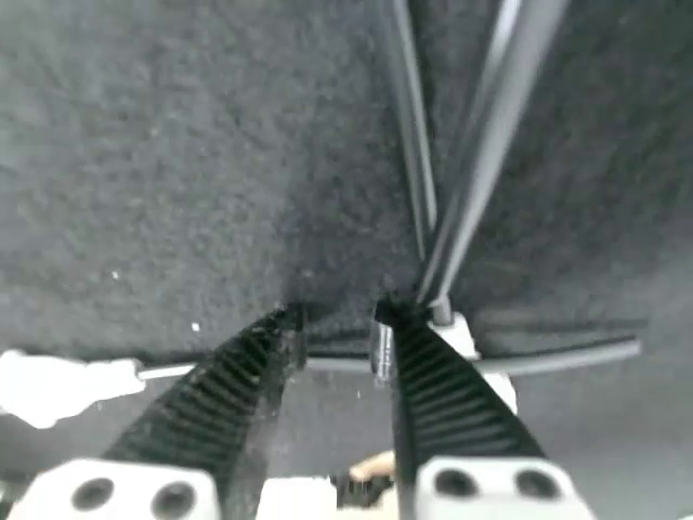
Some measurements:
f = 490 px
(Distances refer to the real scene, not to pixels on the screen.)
Operator: dist the point at <517, 213> to the point at <429, 233>?
Robot: 17 millimeters or so.
Operator: Is the point at <517, 213> less than 130 millimeters from the camera?
Robot: Yep.
Operator: What distance is the point at <549, 350> from the camera at?
Robot: That's 130 millimeters.
Operator: What's the distance from my viewpoint to the point at <206, 111>?
Robot: Approximately 80 millimeters.
